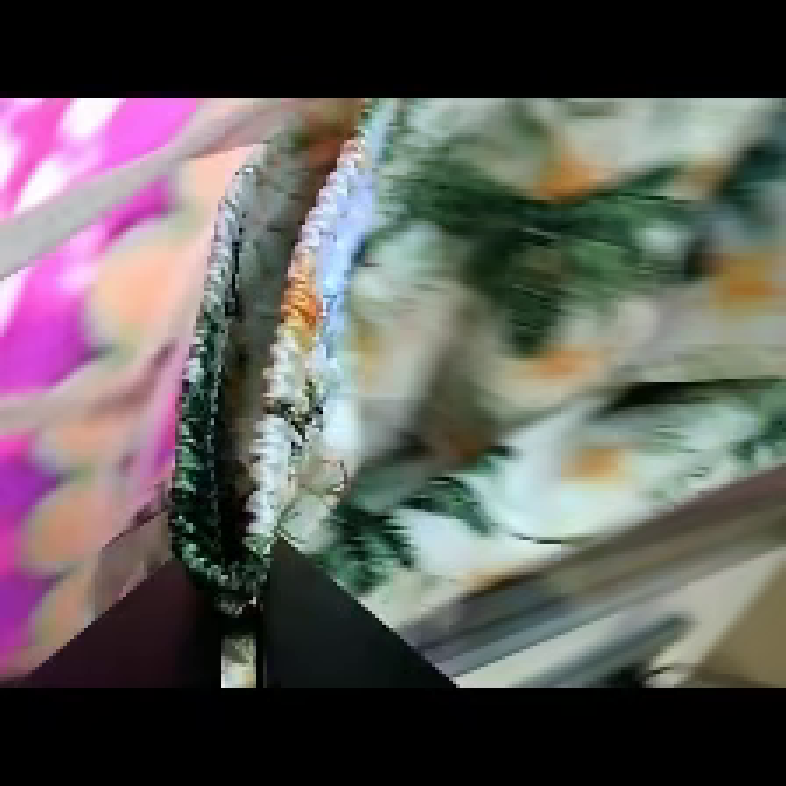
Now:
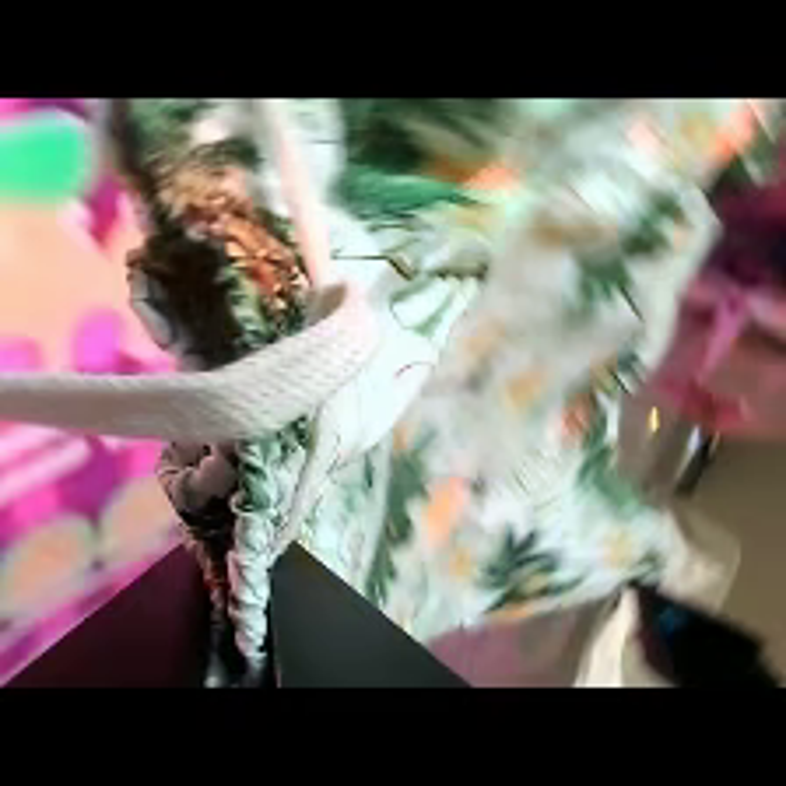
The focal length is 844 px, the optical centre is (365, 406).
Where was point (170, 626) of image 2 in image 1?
on the gripper
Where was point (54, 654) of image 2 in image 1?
on the gripper
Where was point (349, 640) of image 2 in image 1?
on the gripper
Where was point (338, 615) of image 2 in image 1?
on the gripper
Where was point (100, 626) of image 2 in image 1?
on the gripper
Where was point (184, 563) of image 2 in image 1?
on the gripper
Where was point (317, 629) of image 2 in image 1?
on the gripper
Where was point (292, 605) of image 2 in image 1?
on the gripper
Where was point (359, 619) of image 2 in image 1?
on the gripper
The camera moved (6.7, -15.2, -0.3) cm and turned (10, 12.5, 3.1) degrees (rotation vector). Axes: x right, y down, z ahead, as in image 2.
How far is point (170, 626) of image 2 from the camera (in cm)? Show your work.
In image 1: it moves with the camera, so can't triangulate
Estimated depth ≈ 11.5 cm
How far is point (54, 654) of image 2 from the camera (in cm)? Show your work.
In image 1: it moves with the camera, so can't triangulate
Estimated depth ≈ 10.6 cm
